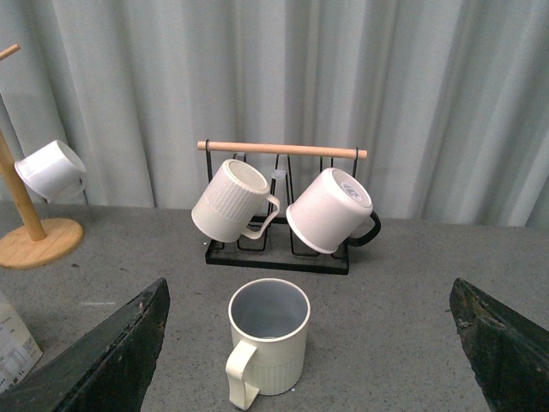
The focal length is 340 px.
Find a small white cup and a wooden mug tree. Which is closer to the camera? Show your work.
Small white cup: pixel (54, 171), depth ≈ 50.5 cm
Wooden mug tree: pixel (45, 240), depth ≈ 57.6 cm
Depths: 50.5 < 57.6
Closer to the camera: small white cup
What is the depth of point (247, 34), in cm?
53.8
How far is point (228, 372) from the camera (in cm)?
30.9
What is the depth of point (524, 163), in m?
0.62
